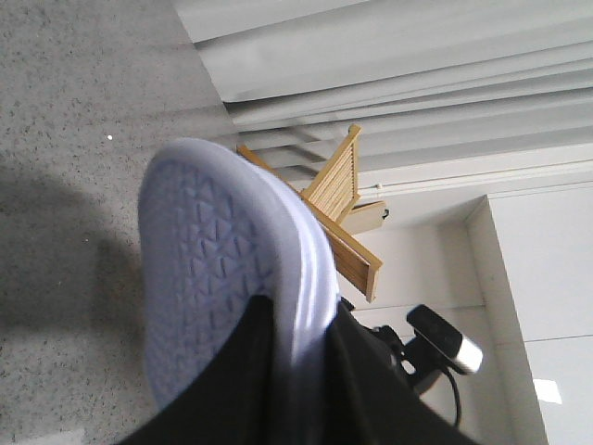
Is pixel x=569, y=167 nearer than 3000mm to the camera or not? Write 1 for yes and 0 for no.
1
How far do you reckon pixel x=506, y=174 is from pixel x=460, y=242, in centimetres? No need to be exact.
58cm
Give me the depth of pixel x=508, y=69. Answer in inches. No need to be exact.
35in
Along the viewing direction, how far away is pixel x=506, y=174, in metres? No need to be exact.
1.40m
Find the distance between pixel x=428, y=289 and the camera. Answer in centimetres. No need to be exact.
190cm
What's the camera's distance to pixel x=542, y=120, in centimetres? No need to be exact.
112cm
